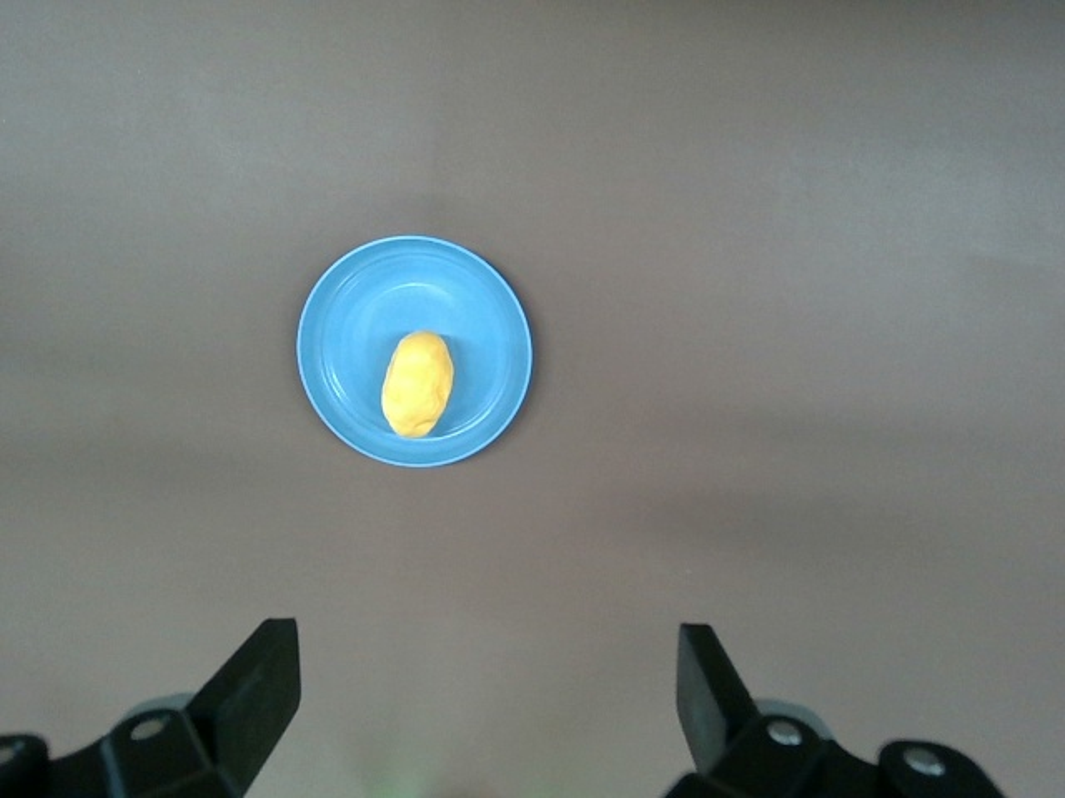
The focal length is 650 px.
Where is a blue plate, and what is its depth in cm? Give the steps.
Position in the image: (390, 290)
Edges: (330, 268), (497, 435)
Apparent size = √((497 - 330)² + (435 - 268)²) = 236 px
Actual size ≈ 19.9 cm
Distance = focal length · actual size / apparent size = 650 · 19.9 / 236 = 54.8 cm
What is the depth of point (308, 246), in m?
0.550
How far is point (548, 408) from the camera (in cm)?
58.2
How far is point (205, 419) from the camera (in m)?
0.584
